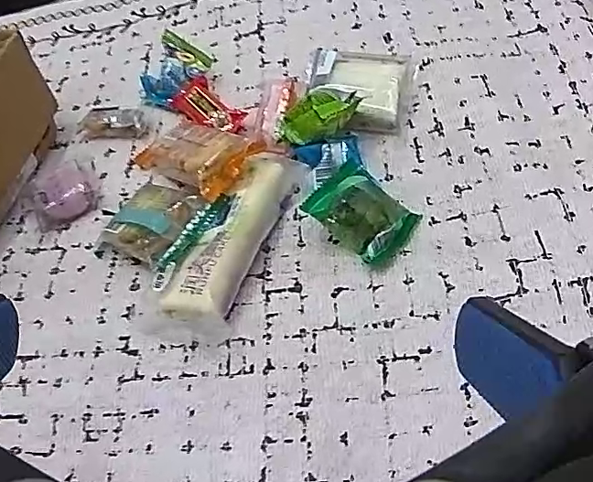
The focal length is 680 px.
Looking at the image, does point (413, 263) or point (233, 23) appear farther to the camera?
point (233, 23)

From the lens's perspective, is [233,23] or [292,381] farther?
[233,23]

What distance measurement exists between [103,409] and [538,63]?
0.369 meters

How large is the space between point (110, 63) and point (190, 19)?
82 mm

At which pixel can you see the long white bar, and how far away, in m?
(225, 247), 0.387 m

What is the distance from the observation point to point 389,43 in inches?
19.67

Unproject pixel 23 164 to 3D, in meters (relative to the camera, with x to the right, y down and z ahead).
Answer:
(-0.200, -0.053, 0.471)

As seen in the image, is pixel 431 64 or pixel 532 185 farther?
pixel 431 64

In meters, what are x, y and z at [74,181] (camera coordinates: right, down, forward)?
(-0.154, -0.039, 0.458)

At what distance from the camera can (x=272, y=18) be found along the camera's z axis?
1.804 ft

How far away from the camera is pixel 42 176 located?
502 mm

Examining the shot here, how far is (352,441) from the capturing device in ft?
1.088

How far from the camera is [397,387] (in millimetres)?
347

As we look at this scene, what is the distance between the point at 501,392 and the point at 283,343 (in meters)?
0.261

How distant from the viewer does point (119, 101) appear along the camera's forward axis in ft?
1.745

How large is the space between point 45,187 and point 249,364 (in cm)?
20.7

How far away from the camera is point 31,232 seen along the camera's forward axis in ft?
1.507

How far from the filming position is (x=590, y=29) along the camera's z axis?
1.514 ft
